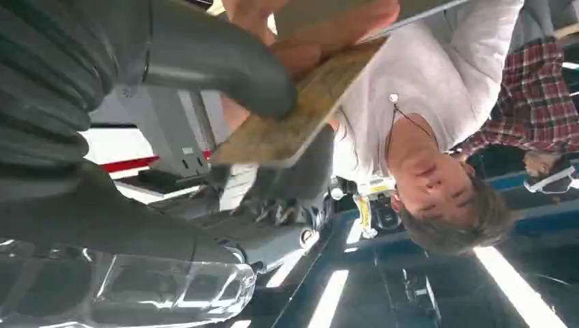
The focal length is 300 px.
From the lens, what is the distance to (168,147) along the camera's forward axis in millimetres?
1405

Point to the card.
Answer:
(301, 116)

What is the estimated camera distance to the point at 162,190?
128.8 centimetres
